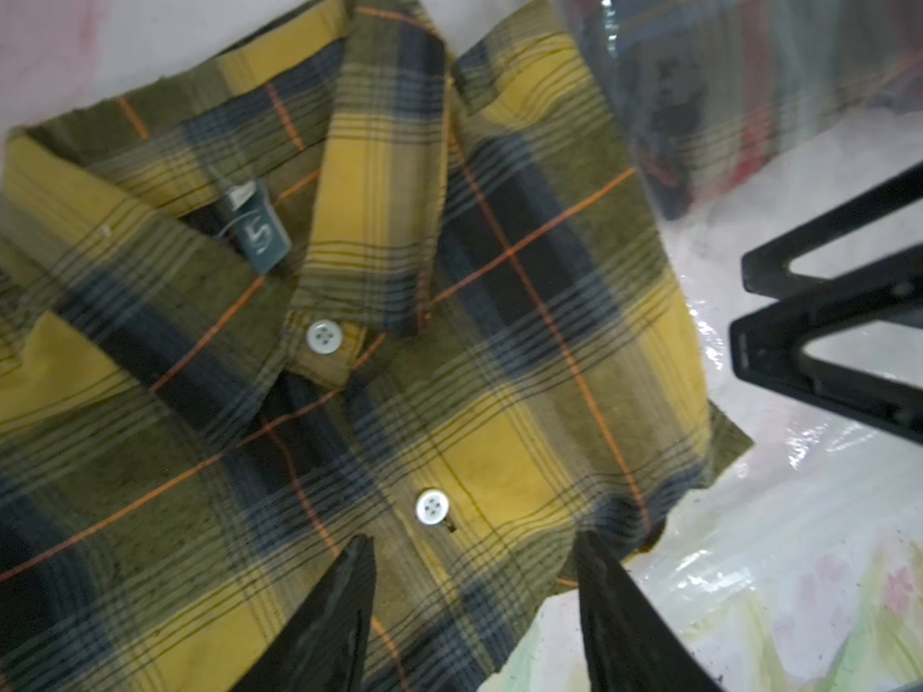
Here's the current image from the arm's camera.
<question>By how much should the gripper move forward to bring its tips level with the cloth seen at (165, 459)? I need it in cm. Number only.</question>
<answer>4.1</answer>
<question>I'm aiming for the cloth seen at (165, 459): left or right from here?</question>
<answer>left</answer>
